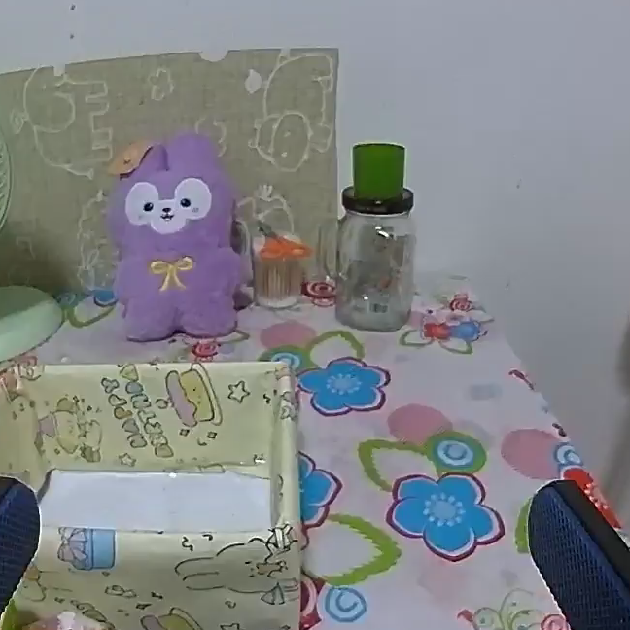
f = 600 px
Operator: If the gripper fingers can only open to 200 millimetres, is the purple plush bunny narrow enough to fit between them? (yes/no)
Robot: Yes.
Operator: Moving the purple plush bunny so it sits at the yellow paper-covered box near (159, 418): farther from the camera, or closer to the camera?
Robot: Closer.
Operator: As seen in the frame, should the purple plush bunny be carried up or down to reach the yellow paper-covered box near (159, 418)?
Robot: Down.
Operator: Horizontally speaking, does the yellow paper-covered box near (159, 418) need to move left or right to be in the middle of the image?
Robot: Right.
